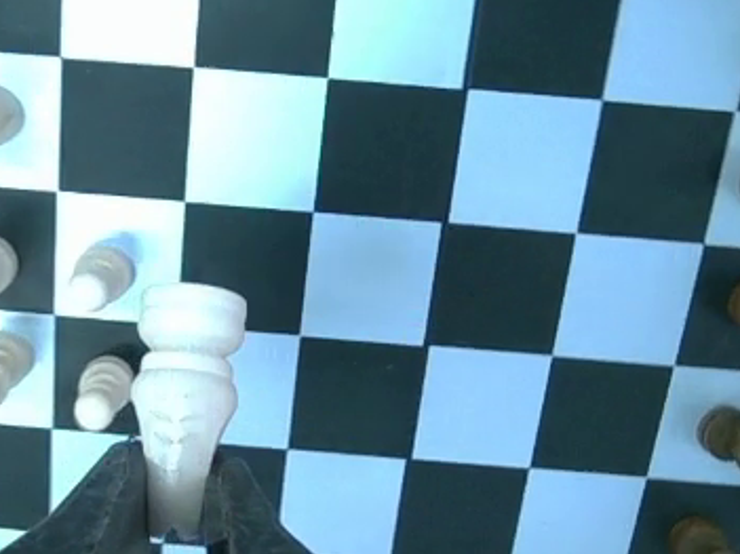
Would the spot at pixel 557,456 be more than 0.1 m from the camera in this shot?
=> Yes
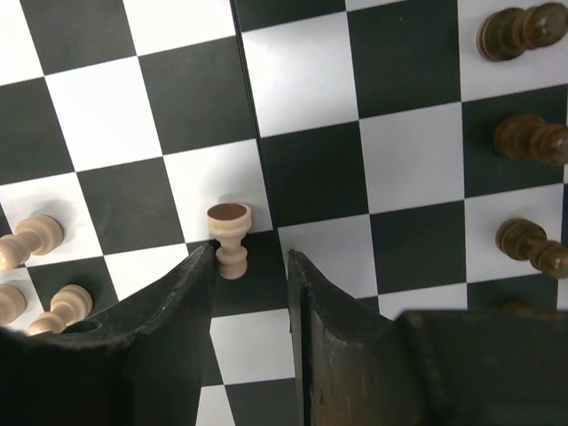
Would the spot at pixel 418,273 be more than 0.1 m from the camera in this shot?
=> Yes
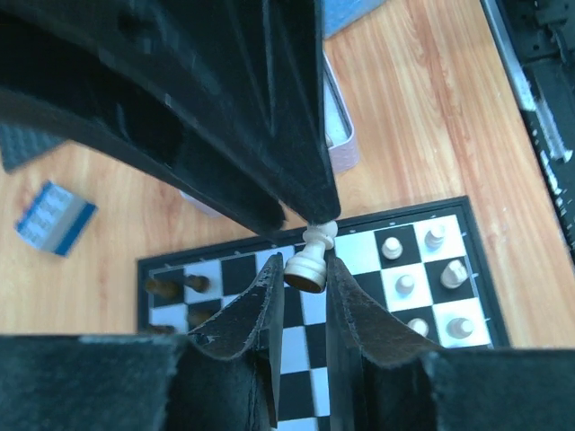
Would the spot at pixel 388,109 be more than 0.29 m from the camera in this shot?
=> Yes
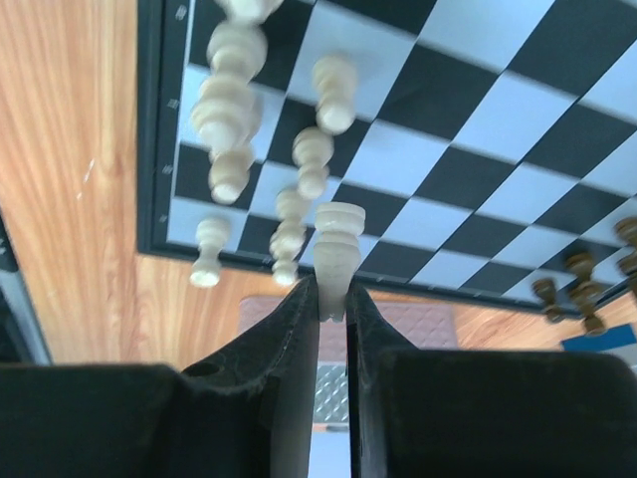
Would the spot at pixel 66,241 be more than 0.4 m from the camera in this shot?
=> No
